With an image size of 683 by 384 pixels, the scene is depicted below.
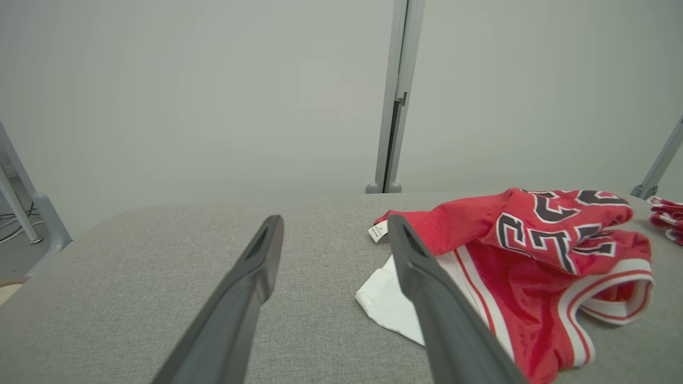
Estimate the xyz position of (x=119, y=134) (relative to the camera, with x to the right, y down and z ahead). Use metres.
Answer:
(-0.585, -0.178, 0.654)

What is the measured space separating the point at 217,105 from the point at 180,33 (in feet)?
0.56

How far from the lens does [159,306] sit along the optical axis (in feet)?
0.80

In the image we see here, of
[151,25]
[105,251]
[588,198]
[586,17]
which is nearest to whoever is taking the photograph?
[588,198]

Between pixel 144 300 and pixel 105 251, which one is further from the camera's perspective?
pixel 105 251

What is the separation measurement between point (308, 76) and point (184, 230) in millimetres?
482

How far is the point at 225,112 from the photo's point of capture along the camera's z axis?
667 millimetres

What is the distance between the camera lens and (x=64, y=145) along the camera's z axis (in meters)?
0.64

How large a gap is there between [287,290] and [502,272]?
216 mm

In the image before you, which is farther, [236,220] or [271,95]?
[271,95]

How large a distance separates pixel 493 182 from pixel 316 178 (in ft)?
1.94

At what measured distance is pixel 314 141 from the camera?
73.4 cm

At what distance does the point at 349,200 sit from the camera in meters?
0.46

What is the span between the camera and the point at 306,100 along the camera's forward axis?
26.71 inches

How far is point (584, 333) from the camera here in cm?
20.4

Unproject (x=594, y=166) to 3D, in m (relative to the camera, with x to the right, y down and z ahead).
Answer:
(0.888, -0.129, 0.893)

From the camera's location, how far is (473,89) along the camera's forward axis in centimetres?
71.6

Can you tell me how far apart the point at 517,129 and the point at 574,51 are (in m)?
0.25

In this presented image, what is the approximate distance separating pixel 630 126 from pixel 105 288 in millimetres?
1387

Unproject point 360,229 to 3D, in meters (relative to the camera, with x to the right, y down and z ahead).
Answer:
(0.024, 0.037, 0.366)

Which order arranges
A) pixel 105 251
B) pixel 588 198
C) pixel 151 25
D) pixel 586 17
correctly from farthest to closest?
pixel 586 17 > pixel 151 25 > pixel 105 251 > pixel 588 198

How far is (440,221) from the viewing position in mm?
298

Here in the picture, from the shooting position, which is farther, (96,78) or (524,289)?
(96,78)
